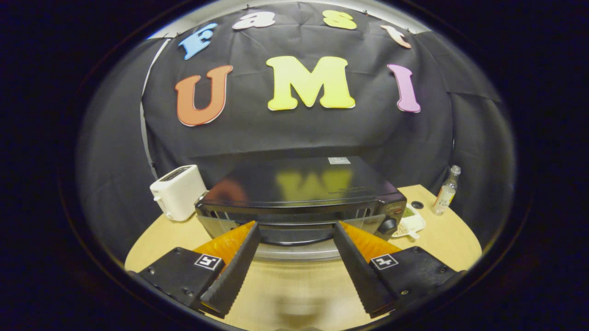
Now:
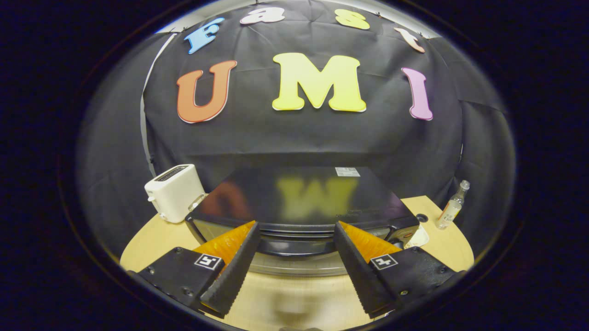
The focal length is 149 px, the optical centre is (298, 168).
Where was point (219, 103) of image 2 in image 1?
[217, 106]
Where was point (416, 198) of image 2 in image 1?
[410, 187]
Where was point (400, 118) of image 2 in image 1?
[388, 112]
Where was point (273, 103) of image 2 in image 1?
[268, 104]
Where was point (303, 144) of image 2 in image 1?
[299, 141]
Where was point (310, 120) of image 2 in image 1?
[304, 118]
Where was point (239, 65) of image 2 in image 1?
[235, 70]
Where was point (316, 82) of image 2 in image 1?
[307, 83]
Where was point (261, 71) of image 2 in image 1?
[256, 74]
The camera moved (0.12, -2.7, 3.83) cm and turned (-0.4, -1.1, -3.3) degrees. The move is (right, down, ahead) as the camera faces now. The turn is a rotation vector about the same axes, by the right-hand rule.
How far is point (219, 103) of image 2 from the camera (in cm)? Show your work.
Same point in image 1: (217, 106)
Lens distortion: too large to triangulate
Depth ≈ 48.5 cm
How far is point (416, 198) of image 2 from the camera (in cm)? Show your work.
Same point in image 1: (410, 187)
Lens distortion: too large to triangulate
Depth ≈ 48.9 cm
